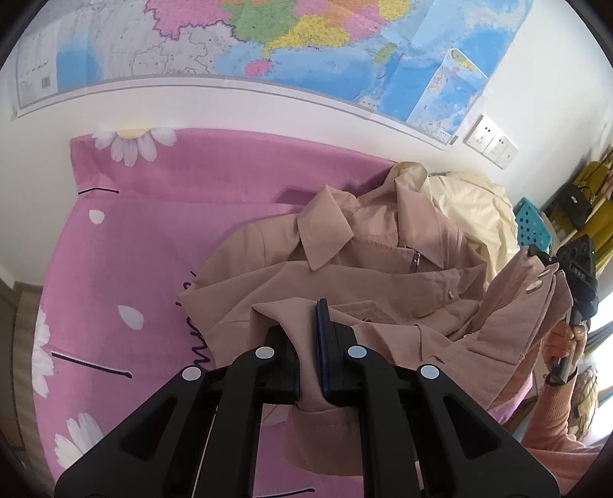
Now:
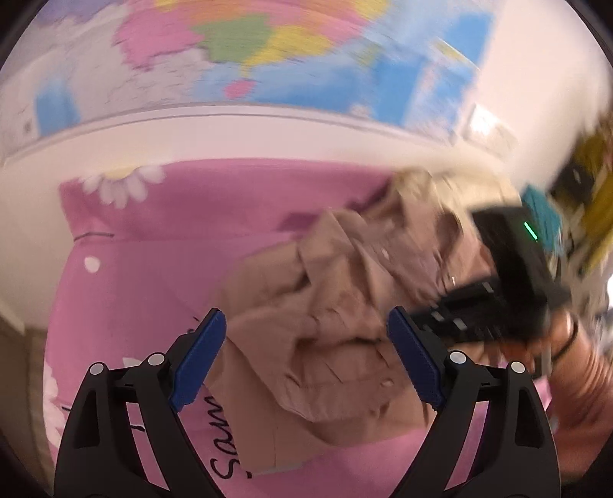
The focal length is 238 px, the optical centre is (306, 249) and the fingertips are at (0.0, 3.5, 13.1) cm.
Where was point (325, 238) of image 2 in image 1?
[323, 214]
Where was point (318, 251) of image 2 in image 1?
[315, 225]
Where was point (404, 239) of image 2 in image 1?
[393, 225]
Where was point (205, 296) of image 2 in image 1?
[202, 254]
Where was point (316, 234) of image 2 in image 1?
[314, 209]
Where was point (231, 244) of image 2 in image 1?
[231, 210]
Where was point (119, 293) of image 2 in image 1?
[120, 245]
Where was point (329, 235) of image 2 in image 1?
[327, 212]
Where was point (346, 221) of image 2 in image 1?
[342, 202]
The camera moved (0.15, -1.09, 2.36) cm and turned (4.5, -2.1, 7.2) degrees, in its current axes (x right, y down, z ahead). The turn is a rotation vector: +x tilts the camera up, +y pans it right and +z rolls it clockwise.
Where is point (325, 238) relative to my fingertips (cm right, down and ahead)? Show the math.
Same point in image 1: (323, 214)
Lens distortion: small
With the camera's turn undone = (323, 214) rotated by (-4.5, 2.1, -7.2) degrees = (328, 230)
Shift in y = 230 − 238 = -8 px, too small to triangulate
Depth ≈ 28.4 cm
Right of the camera = (x − centre x) × depth ÷ focal length = (325 − 306) × 28.4 ÷ 238 = 2.3 cm
Down from the camera = (y − centre y) × depth ÷ focal length = (238 − 249) × 28.4 ÷ 238 = -1.3 cm
Offset = (right, down, depth) − fingertips = (2.3, -1.3, 28.4) − (0.0, 3.5, 13.1) = (2.3, -4.8, 15.3) cm
Between the fingers? no
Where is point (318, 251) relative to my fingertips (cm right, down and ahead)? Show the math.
Same point in image 1: (315, 225)
Lens distortion: small
With the camera's turn undone = (315, 225) rotated by (-4.5, 2.1, -7.2) degrees = (322, 242)
Shift in y = 242 − 251 = -9 px, too small to triangulate
Depth ≈ 27.4 cm
Right of the camera = (x − centre x) × depth ÷ focal length = (318 − 306) × 27.4 ÷ 238 = 1.4 cm
Down from the camera = (y − centre y) × depth ÷ focal length = (251 − 249) × 27.4 ÷ 238 = 0.2 cm
Offset = (right, down, depth) − fingertips = (1.4, 0.2, 27.4) − (0.0, 3.5, 13.1) = (1.4, -3.3, 14.3) cm
Between the fingers? no
